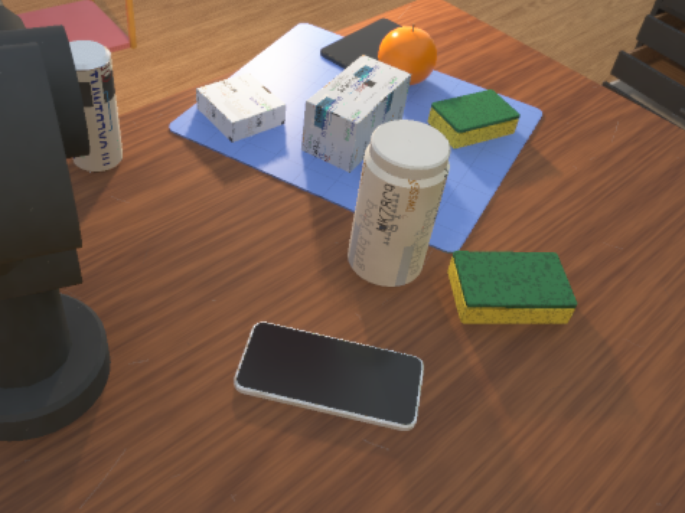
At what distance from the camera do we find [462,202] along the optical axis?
0.83m

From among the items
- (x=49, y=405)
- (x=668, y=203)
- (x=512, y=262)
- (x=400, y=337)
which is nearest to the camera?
(x=49, y=405)

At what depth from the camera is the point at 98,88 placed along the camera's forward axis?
724mm

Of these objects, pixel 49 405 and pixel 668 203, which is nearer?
pixel 49 405

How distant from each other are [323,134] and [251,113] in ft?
0.30

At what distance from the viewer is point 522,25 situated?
8.061 ft

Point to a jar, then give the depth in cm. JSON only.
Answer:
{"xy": [398, 202], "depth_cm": 64.4}

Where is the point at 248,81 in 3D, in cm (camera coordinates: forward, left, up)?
(89.8, 11.4, 21.4)

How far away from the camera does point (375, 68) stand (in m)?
0.88

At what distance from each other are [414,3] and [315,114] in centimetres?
44.2

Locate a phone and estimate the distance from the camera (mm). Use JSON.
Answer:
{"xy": [330, 376], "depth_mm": 636}

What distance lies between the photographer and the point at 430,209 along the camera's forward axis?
0.66 metres

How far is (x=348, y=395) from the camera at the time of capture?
62.5 centimetres

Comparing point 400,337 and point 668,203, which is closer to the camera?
point 400,337

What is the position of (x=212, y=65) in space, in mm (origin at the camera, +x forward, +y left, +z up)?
(2078, 367, 541)

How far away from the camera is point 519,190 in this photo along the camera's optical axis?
0.86 meters

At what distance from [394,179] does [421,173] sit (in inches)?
0.95

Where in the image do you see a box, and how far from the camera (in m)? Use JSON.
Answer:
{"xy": [354, 111], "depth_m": 0.808}

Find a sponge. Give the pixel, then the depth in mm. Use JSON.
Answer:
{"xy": [473, 118], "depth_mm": 894}

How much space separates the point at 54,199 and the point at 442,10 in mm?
950

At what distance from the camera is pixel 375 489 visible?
57.7 cm
